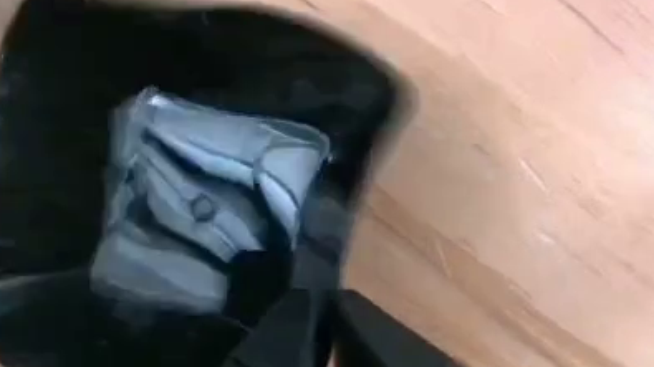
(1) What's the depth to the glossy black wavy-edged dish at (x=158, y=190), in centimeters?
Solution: Depth: 12.6 centimeters.
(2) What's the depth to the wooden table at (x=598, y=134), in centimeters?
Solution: Depth: 12.4 centimeters.
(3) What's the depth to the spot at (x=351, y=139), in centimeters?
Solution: Depth: 12.4 centimeters.
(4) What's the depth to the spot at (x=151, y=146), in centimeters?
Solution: Depth: 12.7 centimeters.
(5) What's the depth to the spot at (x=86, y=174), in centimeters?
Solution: Depth: 13.0 centimeters.
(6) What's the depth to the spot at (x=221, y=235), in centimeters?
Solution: Depth: 12.4 centimeters.
